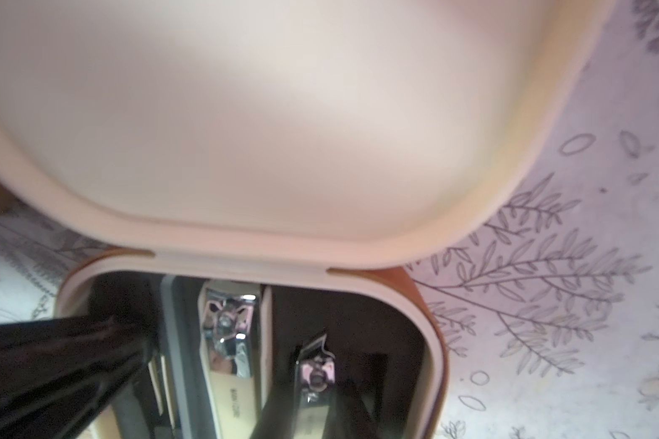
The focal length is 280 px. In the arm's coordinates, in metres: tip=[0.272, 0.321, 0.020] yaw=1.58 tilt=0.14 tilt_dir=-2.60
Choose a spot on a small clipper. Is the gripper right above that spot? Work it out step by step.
Small clipper: pixel (315, 374)
Where the gripper would land: (313, 401)
Gap right in the image ~ 0.000 m
Gap up in the image ~ 0.015 m
Image right, in the arm's axes = (cos(yaw), sin(yaw)) = (cos(1.58), sin(1.58)) = (-0.009, 1.000)
Image up, in the arm's axes = (-sin(yaw), cos(yaw)) = (-1.000, -0.009)
Move = gap right * image right + gap up * image up = 0.000 * (-0.009, 1.000) + 0.015 * (-1.000, -0.009) = (-0.015, 0.000) m
Goal = tip + move = (0.272, 0.321) + (-0.015, 0.000) = (0.257, 0.321) m
Length of the move = sqrt((-0.015)**2 + 0.000**2) = 0.015 m
Lined up (within 0.02 m)? 0.015 < 0.02, so yes
